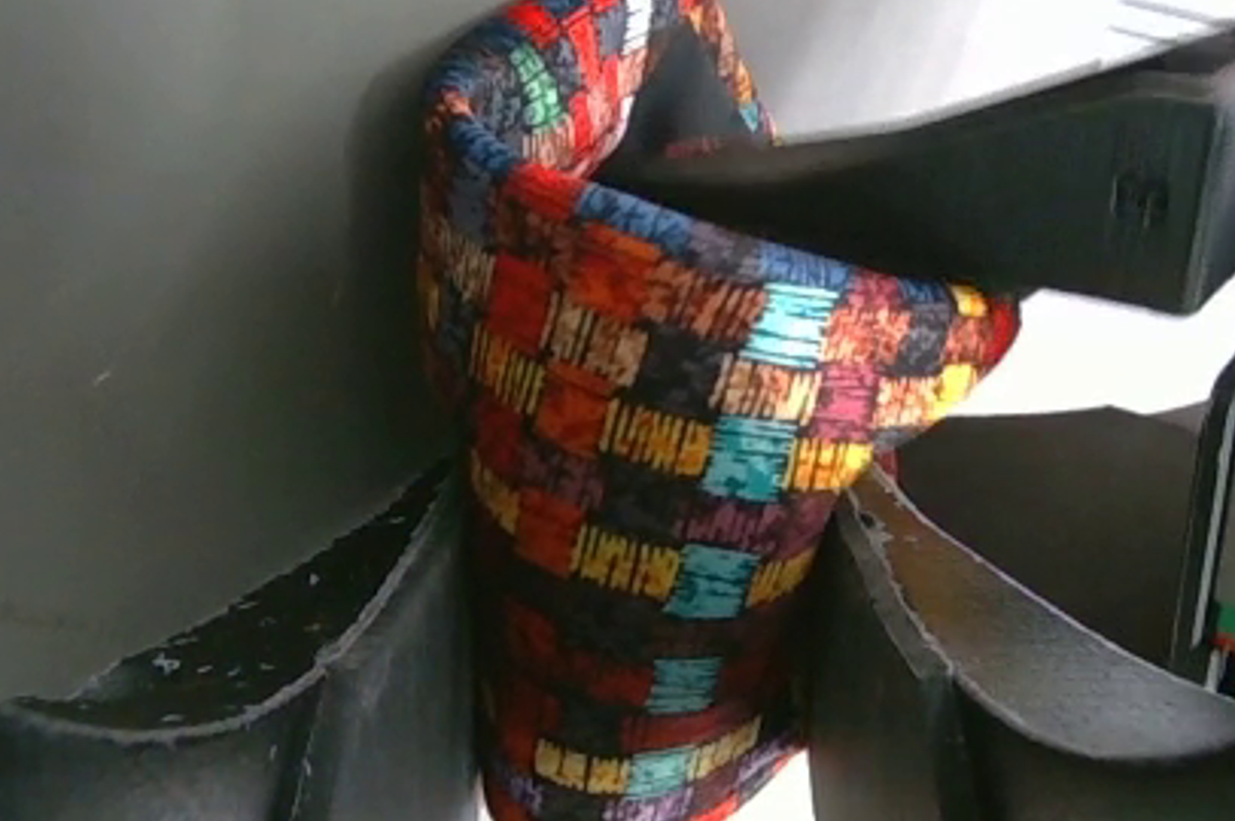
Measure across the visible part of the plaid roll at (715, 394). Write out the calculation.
Real span ≈ 5.4 cm
Edges: (463, 430), (1002, 355)
Span in the image = √((1002 − 463)² + (430 − 355)²) = 544 px
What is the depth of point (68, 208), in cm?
8.7
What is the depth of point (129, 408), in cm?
9.9
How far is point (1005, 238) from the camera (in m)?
0.125
